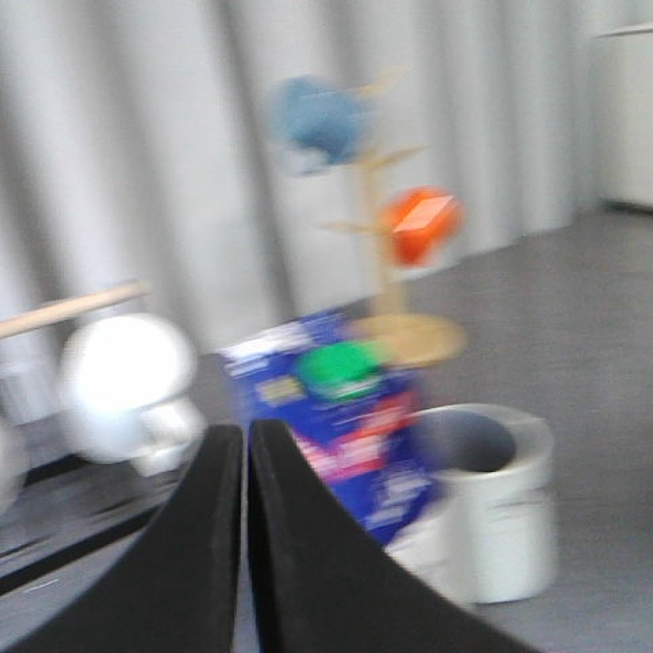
- The green cap: how wide (centimetres)? No need to be exact. Don't use digits.
- four centimetres
